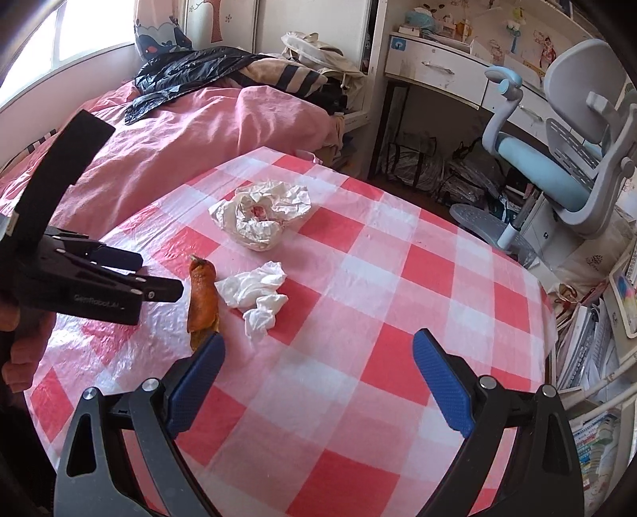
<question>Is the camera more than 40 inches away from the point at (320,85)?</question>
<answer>no</answer>
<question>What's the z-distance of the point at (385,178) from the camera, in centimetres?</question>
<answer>122.1 centimetres</answer>
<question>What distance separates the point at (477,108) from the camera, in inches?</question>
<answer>24.9 inches</answer>
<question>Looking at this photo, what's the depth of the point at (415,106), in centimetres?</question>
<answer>113.5 centimetres</answer>
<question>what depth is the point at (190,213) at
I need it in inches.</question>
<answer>10.0 inches</answer>
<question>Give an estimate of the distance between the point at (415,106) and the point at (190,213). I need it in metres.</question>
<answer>1.441 metres</answer>
